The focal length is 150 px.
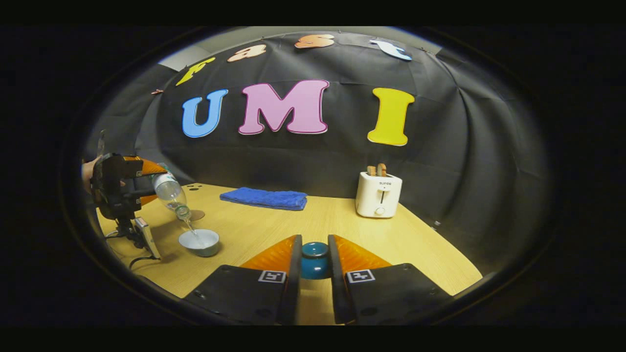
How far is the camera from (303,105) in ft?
1.60

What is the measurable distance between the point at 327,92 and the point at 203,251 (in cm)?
66.2

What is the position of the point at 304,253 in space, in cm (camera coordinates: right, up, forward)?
(-0.8, -6.5, 11.7)

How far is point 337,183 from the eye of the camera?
0.62 meters

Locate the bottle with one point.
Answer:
(168,191)

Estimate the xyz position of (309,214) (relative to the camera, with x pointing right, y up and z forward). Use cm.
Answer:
(-1.3, -9.5, 46.3)

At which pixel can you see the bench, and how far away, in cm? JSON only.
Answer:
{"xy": [343, 225], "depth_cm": 39.1}

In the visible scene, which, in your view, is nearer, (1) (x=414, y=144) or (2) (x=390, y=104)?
(2) (x=390, y=104)

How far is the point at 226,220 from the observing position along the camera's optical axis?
0.36m

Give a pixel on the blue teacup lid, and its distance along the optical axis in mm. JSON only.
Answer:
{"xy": [315, 249], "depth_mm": 124}

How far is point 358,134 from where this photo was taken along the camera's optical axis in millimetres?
519

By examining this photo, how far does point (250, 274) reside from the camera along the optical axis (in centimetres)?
6.4

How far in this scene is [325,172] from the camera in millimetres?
606

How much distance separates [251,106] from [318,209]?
55.8 centimetres

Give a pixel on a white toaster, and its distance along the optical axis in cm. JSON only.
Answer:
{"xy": [378, 194], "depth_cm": 40.6}

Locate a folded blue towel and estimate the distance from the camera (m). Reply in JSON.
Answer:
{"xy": [264, 198], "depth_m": 0.549}

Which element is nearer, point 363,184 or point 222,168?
point 363,184

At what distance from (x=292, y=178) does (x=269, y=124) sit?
0.914 feet

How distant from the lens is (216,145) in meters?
0.59

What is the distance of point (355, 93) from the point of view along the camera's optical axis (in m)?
0.44

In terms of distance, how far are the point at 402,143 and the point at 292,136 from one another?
18.01 inches

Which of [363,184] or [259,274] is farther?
[363,184]
